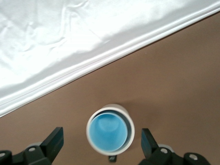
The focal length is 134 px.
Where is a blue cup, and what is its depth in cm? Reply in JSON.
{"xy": [107, 132], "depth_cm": 30.6}
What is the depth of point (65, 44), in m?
0.355
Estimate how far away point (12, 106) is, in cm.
36.2
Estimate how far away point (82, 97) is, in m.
0.352
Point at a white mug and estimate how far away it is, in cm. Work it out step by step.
Location: (90, 121)
Edges: (97, 111), (124, 151)
Size in the image = √((124 - 97)² + (151 - 111)²) = 48 px
Physical size ≈ 9.4 cm
Depth = focal length · physical size / size in the image = 134 · 9.4 / 48 = 26.2 cm
